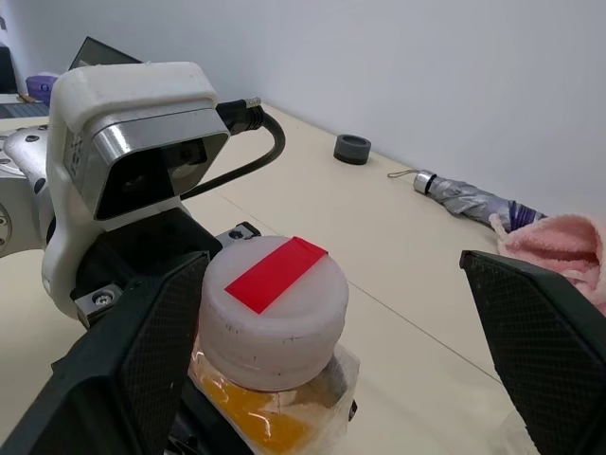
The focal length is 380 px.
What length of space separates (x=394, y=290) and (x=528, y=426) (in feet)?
1.013

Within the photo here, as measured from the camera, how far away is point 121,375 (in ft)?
0.187

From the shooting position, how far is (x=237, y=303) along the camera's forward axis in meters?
0.095

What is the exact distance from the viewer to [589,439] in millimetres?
62

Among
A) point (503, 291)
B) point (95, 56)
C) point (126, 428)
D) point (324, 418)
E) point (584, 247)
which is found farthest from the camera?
point (95, 56)

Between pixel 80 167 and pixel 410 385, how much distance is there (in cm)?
26.5

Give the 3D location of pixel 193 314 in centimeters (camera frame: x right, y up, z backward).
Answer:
(-2.6, -2.1, -9.3)

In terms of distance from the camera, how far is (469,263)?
0.324 ft

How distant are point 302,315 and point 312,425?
0.035m

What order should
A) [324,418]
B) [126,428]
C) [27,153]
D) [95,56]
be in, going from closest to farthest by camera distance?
1. [126,428]
2. [324,418]
3. [27,153]
4. [95,56]

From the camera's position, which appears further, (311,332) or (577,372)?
(311,332)

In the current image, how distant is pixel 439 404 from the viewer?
0.885ft

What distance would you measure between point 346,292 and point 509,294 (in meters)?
0.041

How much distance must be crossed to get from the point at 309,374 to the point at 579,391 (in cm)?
6.1

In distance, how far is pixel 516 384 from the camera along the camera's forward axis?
77 mm

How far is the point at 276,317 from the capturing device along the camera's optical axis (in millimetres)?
93

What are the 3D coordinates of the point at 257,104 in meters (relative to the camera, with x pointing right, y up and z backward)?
(-0.016, 0.048, -0.145)

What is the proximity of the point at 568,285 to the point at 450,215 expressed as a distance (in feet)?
1.681

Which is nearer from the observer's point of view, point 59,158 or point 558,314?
point 558,314

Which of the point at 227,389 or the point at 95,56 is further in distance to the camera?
the point at 95,56

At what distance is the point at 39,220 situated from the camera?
16.5 cm

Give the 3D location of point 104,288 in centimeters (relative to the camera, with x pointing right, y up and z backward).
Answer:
(-6.6, -2.0, -12.7)

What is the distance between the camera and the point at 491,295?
0.087 metres
